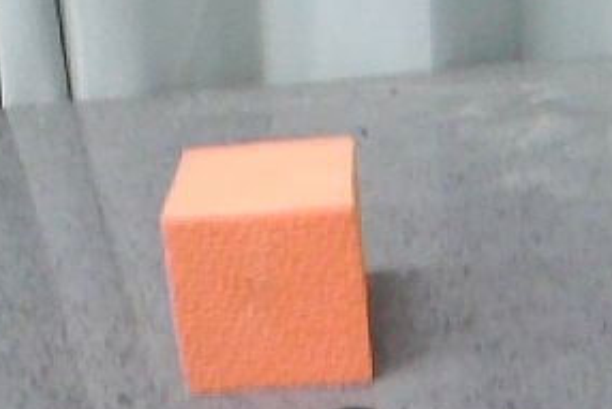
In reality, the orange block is 6 cm wide.
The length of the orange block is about 8 cm.
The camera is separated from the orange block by 31 cm.
